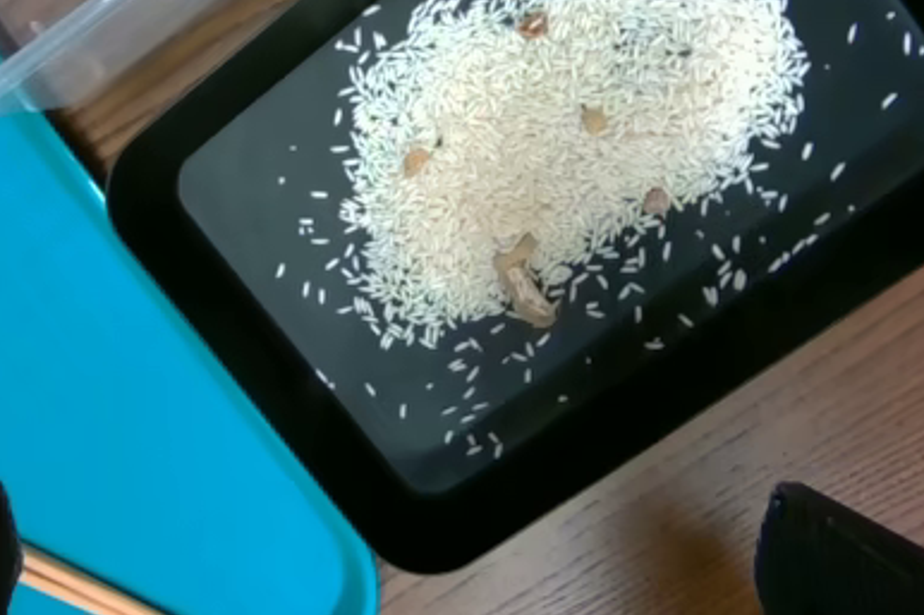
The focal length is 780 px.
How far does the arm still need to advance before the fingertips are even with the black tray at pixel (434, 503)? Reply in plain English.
Ignoring sideways offset, the black tray at pixel (434, 503) is ahead of the fingertips along the approach axis by 6.5 inches.
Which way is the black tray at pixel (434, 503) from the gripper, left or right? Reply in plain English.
With the gripper as reference, the black tray at pixel (434, 503) sits to the right.
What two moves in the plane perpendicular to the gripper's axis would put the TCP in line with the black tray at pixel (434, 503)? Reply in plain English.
To center the black tray at pixel (434, 503) on the tool axis, the gripper moves 0.8 inches right and 6.0 inches down.
